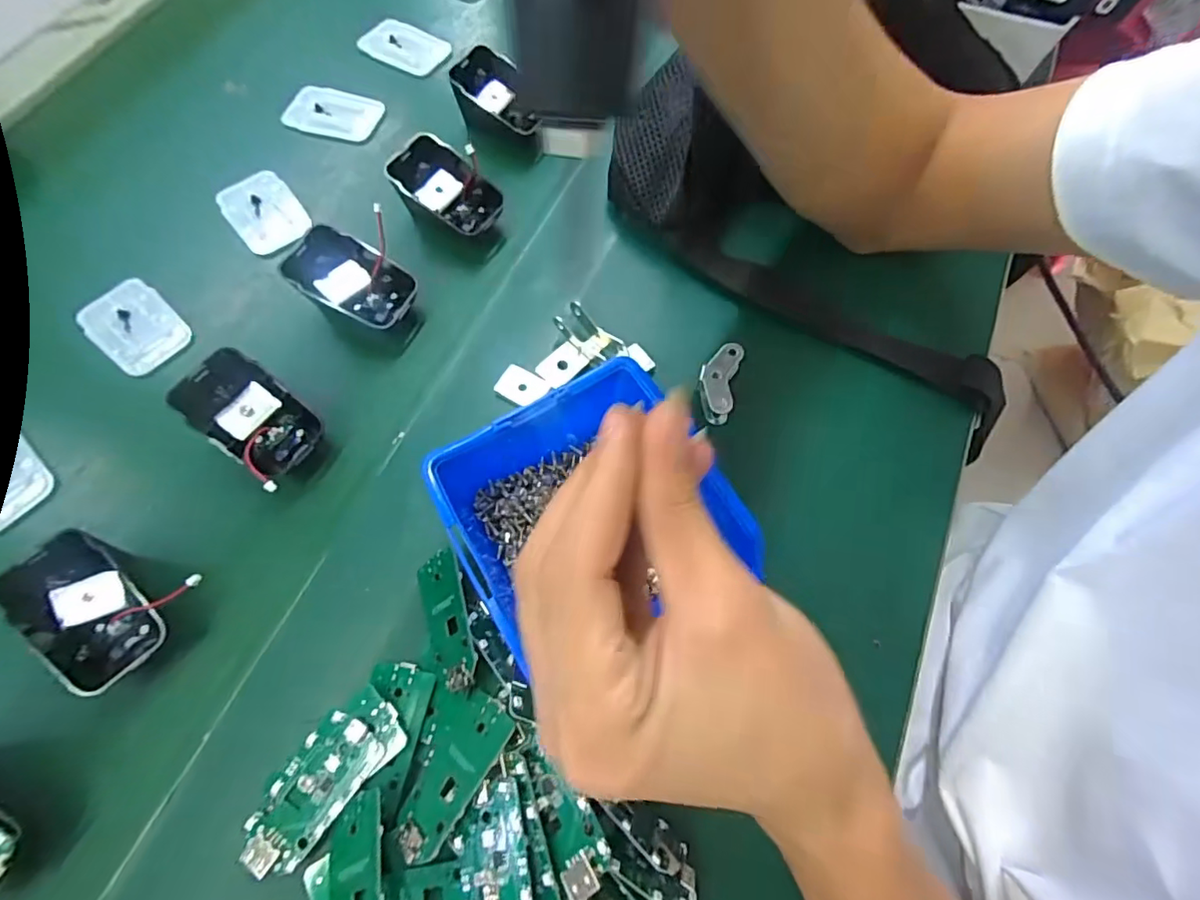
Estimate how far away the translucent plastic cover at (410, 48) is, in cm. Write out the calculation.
Endpoints: (368, 31), (442, 64)
Actual size ≈ 6.5 cm
Size in the image = √((442 − 368)² + (64 − 31)²) = 81 px
Focal length ≈ 540 px
Depth = focal length × actual size / size in the image = 540 × 6.5 / 81 = 43.3 cm
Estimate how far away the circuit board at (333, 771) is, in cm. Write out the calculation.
Endpoints: (391, 702), (243, 867)
Actual size ≈ 9.5 cm
Size in the image = √((391 − 243)² + (867 − 702)²) = 222 px
Depth = focal length × actual size / size in the image = 540 × 9.5 / 222 = 23.1 cm
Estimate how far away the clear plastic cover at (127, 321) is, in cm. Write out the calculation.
Endpoints: (102, 294), (166, 363)
Actual size ≈ 5.8 cm
Size in the image = √((166 − 102)² + (363 − 294)²) = 94 px
Depth = focal length × actual size / size in the image = 540 × 5.8 / 94 = 33.3 cm
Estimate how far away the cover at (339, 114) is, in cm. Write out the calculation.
Endpoints: (288, 105), (377, 126)
Actual size ≈ 6.9 cm
Size in the image = √((377 − 288)² + (126 − 105)²) = 91 px
Depth = focal length × actual size / size in the image = 540 × 6.9 / 91 = 40.9 cm
